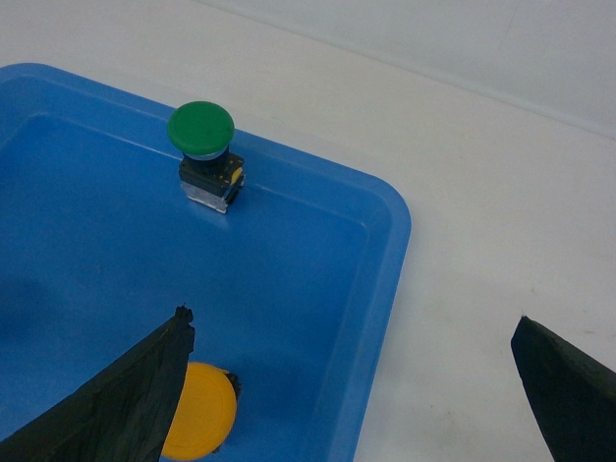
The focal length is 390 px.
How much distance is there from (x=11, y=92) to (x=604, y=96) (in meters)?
0.504

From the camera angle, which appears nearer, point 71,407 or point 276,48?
point 71,407

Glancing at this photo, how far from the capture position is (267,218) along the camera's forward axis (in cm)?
28.7

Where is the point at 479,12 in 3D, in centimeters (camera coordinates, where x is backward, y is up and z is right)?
(-35.1, 19.7, 15.5)

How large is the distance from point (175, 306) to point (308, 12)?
0.311 metres

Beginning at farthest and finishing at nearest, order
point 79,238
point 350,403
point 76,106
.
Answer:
1. point 76,106
2. point 79,238
3. point 350,403

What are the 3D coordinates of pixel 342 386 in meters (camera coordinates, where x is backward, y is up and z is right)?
(-0.219, -0.088, 0.019)

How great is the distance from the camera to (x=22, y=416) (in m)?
0.219

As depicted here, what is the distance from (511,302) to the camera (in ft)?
0.910

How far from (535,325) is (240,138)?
232mm

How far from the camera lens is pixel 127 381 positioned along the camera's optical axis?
73 mm

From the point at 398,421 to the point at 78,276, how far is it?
0.732 ft

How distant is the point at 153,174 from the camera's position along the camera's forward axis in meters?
0.295

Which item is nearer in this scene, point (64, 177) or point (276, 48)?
point (64, 177)

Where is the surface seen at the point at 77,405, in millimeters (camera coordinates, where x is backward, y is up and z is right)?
(-67, -30, -40)

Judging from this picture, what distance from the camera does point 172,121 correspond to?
226 millimetres

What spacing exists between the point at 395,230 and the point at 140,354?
8.04 inches

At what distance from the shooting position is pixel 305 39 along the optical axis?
1.267 feet

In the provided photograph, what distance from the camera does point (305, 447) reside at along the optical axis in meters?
0.222

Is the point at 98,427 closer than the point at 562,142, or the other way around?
the point at 98,427

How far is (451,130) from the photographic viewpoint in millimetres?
349

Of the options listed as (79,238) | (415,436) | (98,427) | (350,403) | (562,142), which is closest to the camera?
(98,427)

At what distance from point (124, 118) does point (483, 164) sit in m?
0.291
